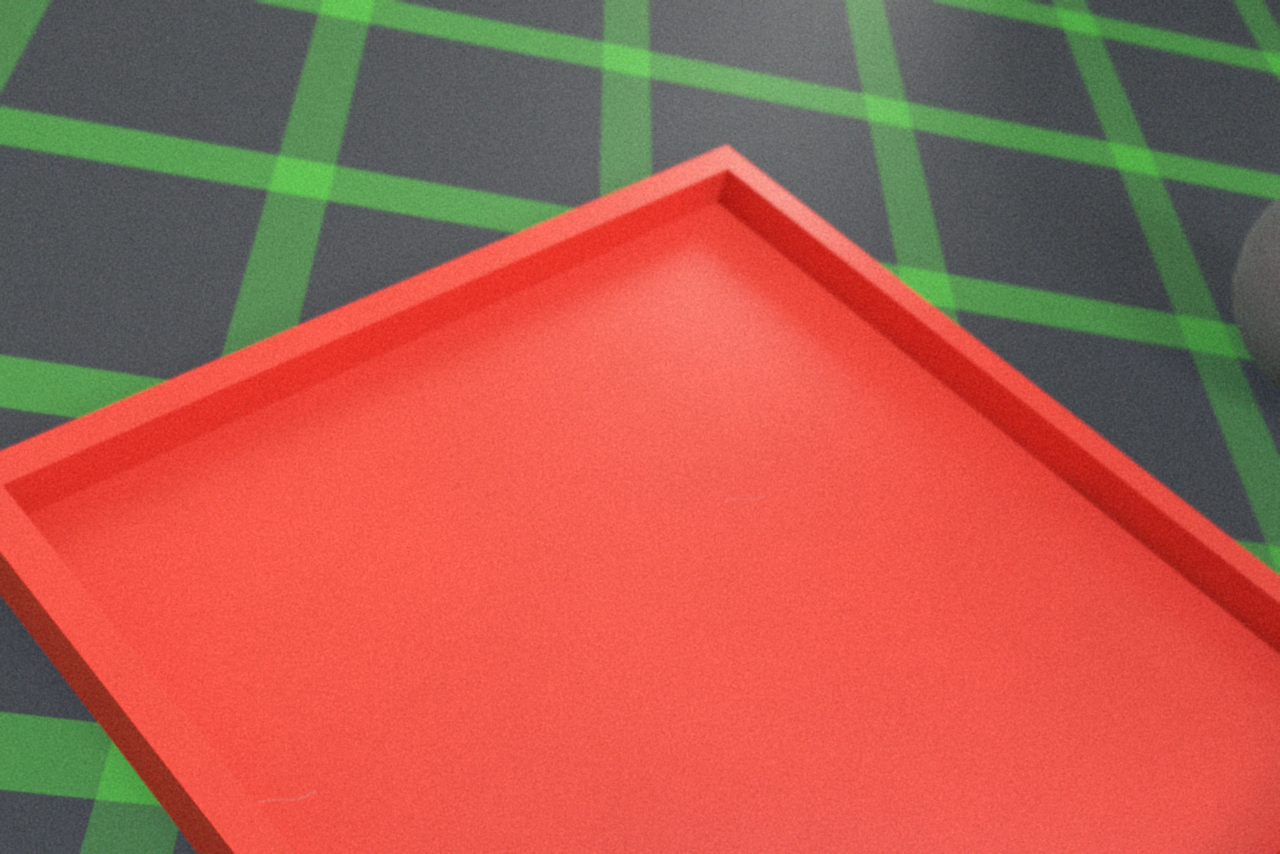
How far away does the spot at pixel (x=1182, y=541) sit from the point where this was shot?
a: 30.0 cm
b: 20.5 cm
b
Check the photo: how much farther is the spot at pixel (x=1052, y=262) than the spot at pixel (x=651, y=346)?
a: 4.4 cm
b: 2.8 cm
a
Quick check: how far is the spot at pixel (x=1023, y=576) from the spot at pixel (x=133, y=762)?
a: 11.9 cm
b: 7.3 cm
a
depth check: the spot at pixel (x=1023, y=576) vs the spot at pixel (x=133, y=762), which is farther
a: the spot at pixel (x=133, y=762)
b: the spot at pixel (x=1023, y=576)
b
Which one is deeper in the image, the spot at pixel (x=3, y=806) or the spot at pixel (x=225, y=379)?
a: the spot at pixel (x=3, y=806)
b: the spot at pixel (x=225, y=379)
b
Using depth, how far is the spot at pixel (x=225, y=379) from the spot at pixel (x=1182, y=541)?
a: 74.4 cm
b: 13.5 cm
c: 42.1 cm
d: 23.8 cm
b
